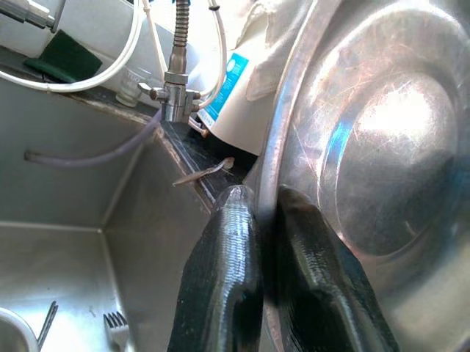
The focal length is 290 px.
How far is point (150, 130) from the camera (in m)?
0.454
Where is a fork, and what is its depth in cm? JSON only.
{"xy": [116, 325], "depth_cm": 39.1}
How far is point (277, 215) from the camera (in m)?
0.079
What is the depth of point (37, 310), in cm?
36.6
